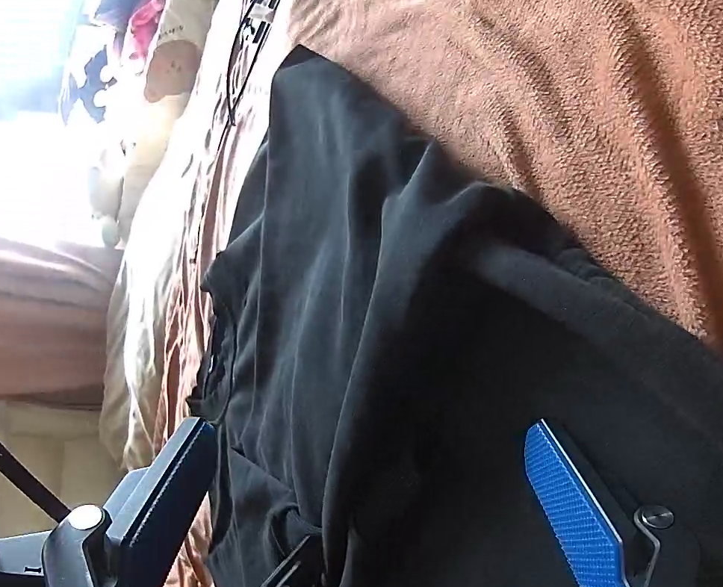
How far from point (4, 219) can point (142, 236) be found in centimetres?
74.2

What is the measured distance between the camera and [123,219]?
1.484 metres

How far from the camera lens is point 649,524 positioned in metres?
0.069

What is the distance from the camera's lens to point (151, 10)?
1282 mm

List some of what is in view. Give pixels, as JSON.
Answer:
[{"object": "dark cloth", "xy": [376, 282]}]

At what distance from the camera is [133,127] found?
4.496 feet

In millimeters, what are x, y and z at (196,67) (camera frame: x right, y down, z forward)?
(-519, -712, 1327)

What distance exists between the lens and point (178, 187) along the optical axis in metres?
1.082

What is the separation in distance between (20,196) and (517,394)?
1935 mm

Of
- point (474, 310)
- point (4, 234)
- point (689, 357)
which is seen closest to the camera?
point (689, 357)

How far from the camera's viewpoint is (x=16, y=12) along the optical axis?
129.9 cm

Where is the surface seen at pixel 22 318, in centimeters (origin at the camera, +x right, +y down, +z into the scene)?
(-122.2, 7.9, 140.8)

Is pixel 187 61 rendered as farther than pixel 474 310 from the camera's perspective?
Yes

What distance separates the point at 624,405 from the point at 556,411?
2.2 centimetres

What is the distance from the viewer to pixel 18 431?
1.535 m

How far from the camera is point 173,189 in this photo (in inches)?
43.05

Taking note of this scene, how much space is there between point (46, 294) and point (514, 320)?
67.11 inches

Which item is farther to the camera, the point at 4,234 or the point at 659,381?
the point at 4,234
